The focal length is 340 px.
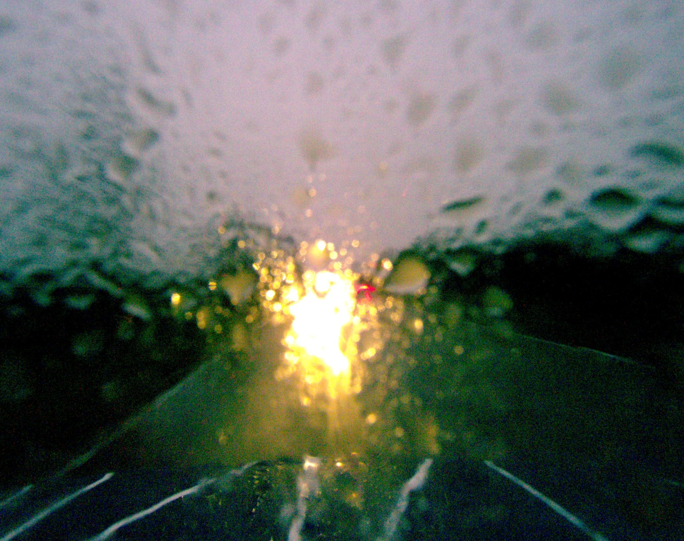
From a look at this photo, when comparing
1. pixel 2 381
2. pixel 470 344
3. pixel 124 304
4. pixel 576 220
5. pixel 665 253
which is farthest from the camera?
pixel 576 220

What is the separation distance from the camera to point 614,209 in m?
16.0

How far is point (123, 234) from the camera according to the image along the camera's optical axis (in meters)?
9.81

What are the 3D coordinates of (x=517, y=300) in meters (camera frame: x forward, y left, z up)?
(17.28, -8.40, -1.49)

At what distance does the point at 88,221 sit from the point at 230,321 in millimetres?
6558

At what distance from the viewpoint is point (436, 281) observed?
98.9 ft

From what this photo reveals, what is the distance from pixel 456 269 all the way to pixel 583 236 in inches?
460

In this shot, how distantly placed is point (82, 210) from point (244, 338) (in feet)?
18.9

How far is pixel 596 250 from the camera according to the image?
1496 centimetres

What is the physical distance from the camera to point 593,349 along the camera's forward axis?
8430 millimetres

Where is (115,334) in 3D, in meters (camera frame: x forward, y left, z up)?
(9.50, 6.73, -1.91)

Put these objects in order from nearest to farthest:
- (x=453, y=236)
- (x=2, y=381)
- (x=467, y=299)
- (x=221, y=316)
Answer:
(x=2, y=381) → (x=221, y=316) → (x=467, y=299) → (x=453, y=236)

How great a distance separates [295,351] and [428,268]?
29113 mm

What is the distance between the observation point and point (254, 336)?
11.1m

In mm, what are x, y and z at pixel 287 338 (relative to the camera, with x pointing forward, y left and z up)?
(10446, 1736, -2134)

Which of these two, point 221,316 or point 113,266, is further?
point 221,316

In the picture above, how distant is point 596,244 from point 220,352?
16303 mm

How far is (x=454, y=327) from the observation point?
12.5 m

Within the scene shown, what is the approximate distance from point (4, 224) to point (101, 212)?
2.09 m

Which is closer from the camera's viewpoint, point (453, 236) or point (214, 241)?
point (214, 241)

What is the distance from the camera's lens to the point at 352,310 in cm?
2115

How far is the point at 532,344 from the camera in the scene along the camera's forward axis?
8.98 m

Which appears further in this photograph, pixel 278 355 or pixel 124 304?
pixel 124 304
